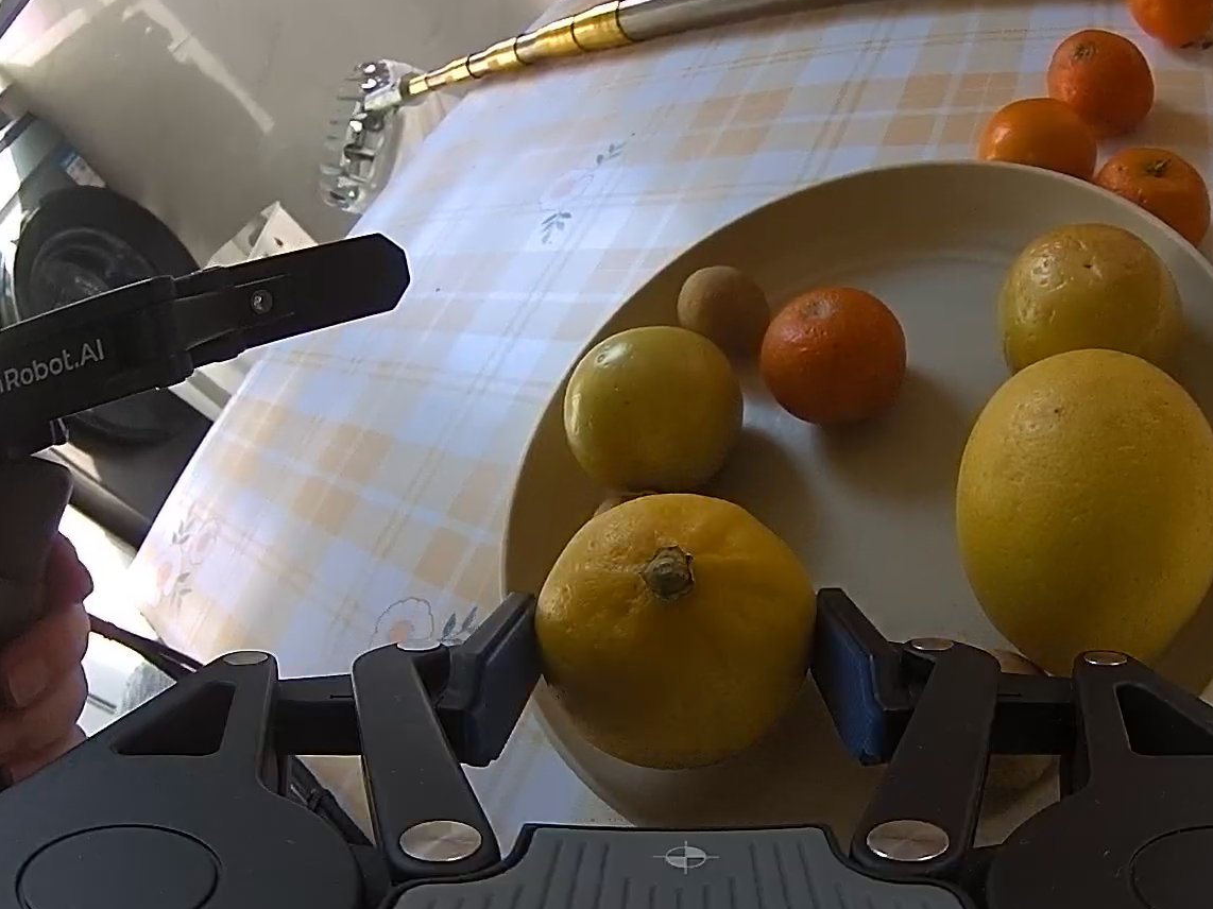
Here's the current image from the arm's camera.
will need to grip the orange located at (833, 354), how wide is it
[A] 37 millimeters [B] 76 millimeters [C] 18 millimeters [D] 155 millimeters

A

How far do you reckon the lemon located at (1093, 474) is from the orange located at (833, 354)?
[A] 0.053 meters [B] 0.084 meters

B

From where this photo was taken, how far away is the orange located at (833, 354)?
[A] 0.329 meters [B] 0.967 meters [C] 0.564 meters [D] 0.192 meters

D

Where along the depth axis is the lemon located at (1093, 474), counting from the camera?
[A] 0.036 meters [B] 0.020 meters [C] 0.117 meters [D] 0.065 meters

C

